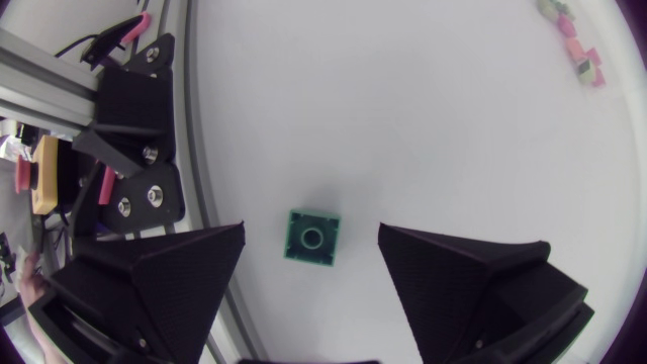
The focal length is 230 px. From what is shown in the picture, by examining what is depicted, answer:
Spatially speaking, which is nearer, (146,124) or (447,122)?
(146,124)

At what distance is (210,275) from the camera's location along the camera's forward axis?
7.1 centimetres

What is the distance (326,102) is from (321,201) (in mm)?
73

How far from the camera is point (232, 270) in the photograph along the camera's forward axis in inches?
3.56

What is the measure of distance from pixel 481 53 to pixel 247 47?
0.221 m

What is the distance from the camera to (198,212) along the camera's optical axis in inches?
5.59

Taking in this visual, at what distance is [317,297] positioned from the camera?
0.152 meters

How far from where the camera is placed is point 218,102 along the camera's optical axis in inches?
6.99

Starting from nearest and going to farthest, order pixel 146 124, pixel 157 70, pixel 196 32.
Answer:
1. pixel 146 124
2. pixel 157 70
3. pixel 196 32

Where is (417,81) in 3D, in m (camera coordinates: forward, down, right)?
(0.159, -0.070, 0.081)

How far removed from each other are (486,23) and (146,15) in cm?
36.1

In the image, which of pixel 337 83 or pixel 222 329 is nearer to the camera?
pixel 222 329

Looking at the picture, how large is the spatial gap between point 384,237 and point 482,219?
0.358ft

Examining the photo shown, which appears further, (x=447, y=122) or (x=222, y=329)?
(x=447, y=122)

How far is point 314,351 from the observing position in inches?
5.80

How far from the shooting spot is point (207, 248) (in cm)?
7.0

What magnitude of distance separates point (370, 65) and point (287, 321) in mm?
213

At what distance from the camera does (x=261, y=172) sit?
0.547ft

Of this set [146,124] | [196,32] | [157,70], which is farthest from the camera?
[196,32]

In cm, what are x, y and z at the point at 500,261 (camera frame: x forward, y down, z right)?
(3.8, 2.2, 4.4)

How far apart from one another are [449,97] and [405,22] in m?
0.080

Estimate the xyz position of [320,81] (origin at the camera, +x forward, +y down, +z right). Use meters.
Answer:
(0.168, -0.069, 0.005)

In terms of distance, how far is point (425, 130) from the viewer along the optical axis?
0.155 metres
